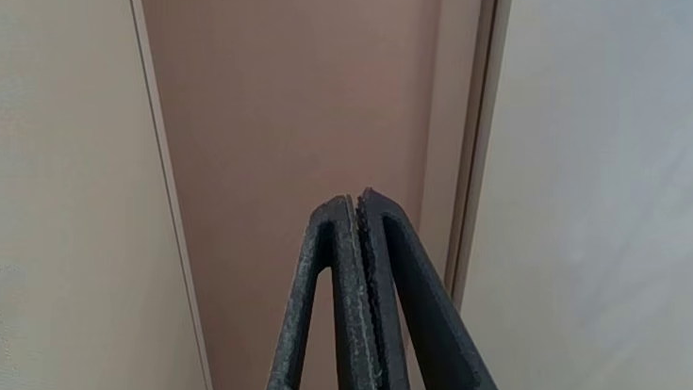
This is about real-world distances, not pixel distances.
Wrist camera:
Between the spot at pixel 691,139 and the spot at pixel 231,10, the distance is 425 millimetres.
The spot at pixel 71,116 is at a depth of 338 millimetres.
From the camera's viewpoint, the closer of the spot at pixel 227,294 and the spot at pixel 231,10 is the spot at pixel 231,10.
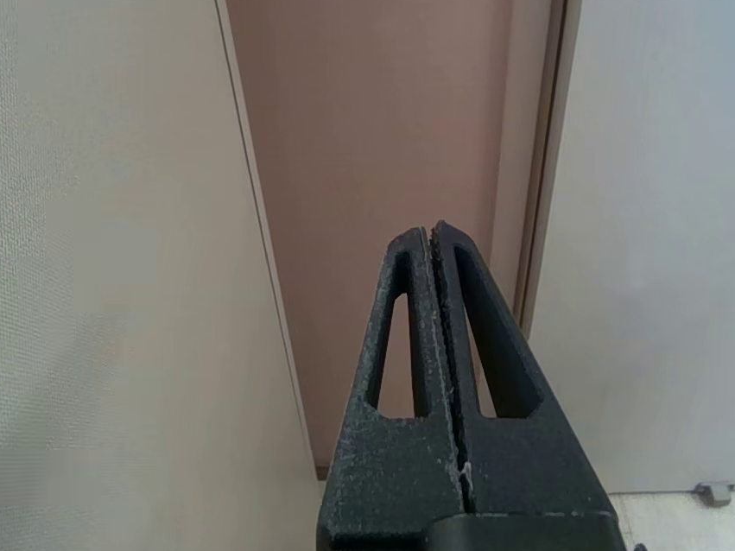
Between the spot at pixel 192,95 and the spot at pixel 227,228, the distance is 108 millimetres.
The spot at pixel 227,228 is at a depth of 452 millimetres.
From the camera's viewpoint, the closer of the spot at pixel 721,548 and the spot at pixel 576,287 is the spot at pixel 576,287.
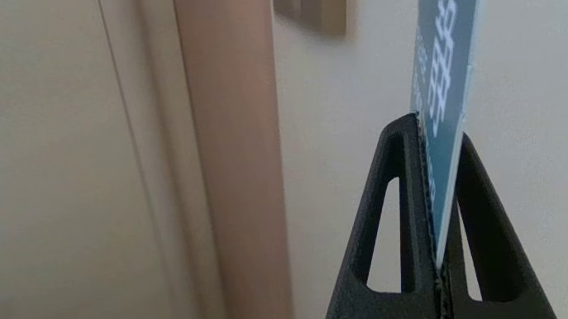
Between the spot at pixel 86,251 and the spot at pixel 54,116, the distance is 218 millimetres.
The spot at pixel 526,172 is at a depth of 287 millimetres.
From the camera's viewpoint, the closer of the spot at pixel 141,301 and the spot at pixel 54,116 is the spot at pixel 54,116.
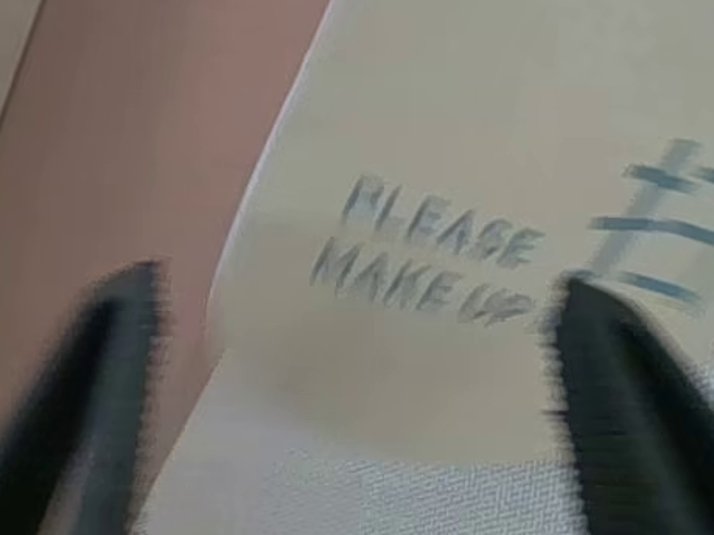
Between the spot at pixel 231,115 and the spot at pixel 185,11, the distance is 65 millimetres.
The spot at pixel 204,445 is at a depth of 301 millimetres.
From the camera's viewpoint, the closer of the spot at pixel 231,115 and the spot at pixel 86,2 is the spot at pixel 231,115.
